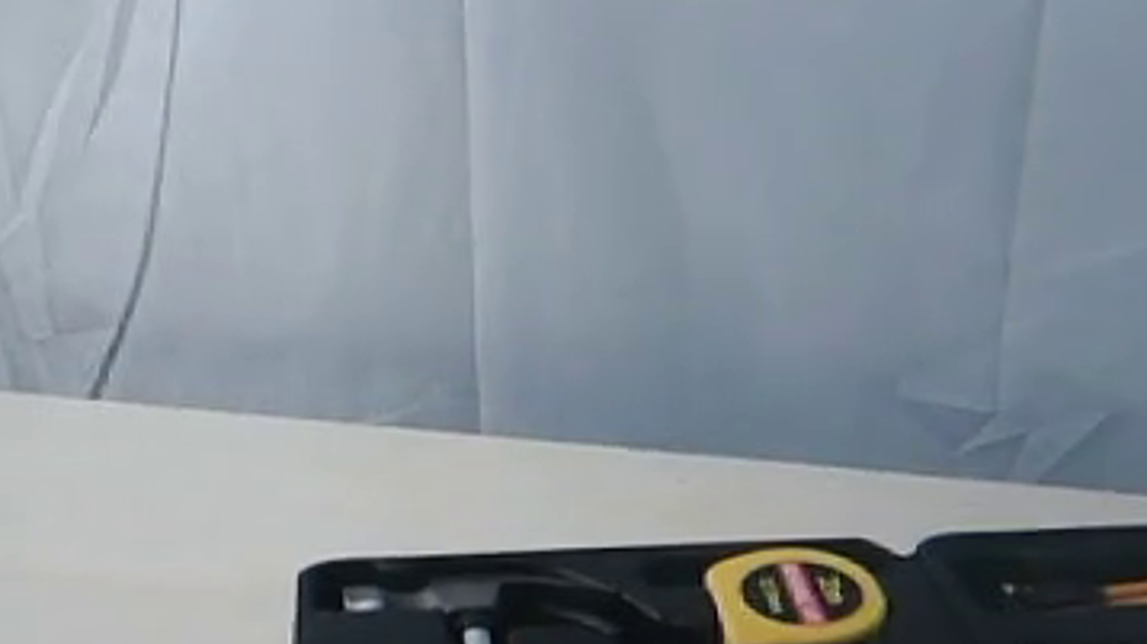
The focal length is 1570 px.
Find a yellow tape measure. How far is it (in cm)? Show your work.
Pixel: (786, 600)
Edge pixels: (714, 607), (880, 590)
Apparent size = √((880 - 714)² + (607 - 590)²) = 167 px
True size ≈ 5.7 cm
Distance from the camera = focal length · true size / apparent size = 1570 · 5.7 / 167 = 53.6 cm
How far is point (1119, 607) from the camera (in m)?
0.536
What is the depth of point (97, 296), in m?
0.846
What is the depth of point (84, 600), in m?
0.593
